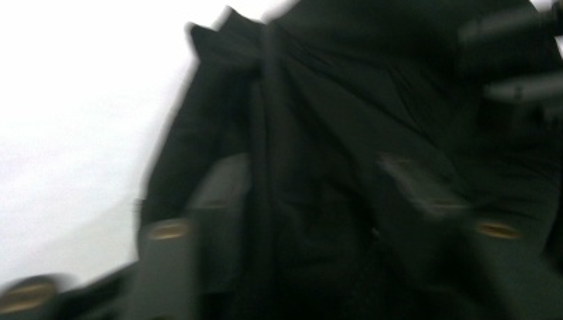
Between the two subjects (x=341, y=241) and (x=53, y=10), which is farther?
(x=53, y=10)

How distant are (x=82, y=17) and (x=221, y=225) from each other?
0.15 meters

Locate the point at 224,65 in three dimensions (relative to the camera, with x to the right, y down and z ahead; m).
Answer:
(-0.030, -0.049, 0.160)

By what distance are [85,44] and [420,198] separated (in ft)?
0.55

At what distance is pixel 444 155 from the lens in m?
0.19

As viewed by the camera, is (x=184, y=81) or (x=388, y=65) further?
(x=388, y=65)

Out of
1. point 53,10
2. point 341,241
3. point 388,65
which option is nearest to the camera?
point 341,241

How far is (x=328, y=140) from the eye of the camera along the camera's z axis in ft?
0.55

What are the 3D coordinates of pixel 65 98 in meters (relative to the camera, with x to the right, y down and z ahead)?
(-0.096, -0.028, 0.137)

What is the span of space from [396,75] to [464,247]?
0.15m

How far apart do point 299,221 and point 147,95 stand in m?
0.09

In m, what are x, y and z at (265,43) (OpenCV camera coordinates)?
(-0.009, -0.068, 0.179)

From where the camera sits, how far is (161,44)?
167mm

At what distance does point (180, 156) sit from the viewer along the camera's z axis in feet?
0.41

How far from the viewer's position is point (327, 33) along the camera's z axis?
19.0 centimetres

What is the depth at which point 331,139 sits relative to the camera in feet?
0.55

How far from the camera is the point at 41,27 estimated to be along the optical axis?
0.496 feet

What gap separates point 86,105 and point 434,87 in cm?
19.9

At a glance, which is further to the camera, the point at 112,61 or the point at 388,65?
the point at 388,65

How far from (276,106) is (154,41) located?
7.5cm

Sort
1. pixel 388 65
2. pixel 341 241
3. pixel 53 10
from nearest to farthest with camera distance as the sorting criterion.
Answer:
pixel 341 241
pixel 53 10
pixel 388 65

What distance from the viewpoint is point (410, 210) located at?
0.08m

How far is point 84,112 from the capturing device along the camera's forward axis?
0.14 metres
